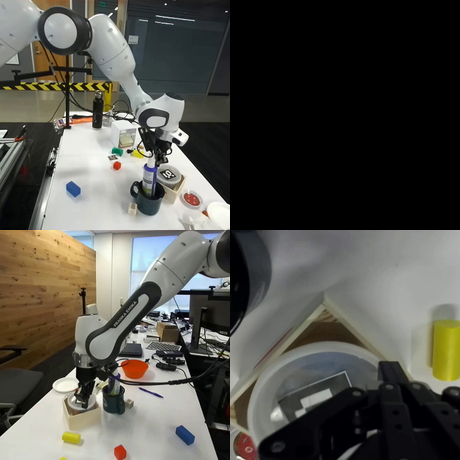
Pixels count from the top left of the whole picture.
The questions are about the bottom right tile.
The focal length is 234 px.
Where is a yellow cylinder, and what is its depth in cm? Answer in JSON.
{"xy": [448, 351], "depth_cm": 24.4}
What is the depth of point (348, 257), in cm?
22.2
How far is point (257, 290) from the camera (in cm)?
16.2
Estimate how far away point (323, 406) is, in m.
0.108
